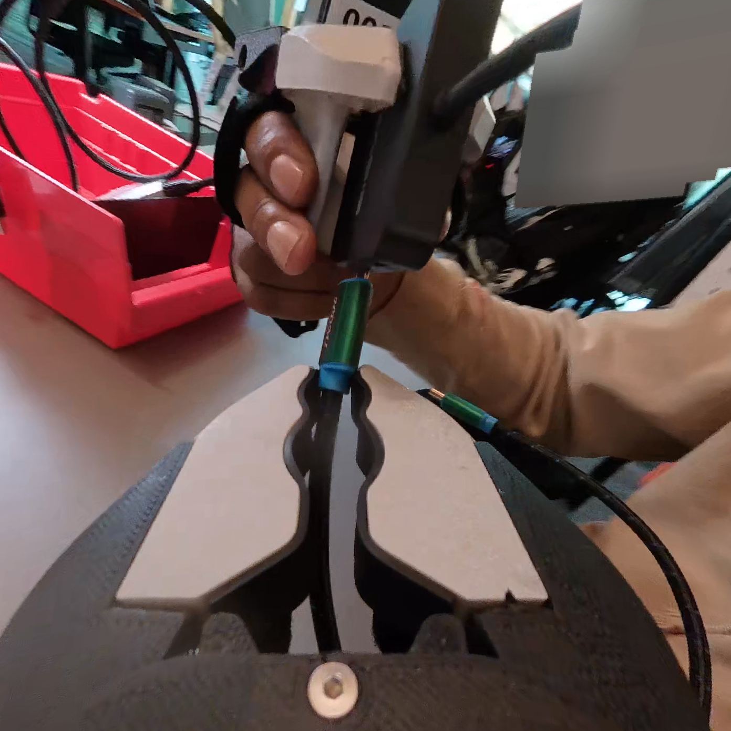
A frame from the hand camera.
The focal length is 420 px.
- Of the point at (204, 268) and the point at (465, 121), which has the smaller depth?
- the point at (465, 121)
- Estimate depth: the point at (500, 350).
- 13.2 inches
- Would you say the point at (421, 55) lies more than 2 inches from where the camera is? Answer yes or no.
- yes
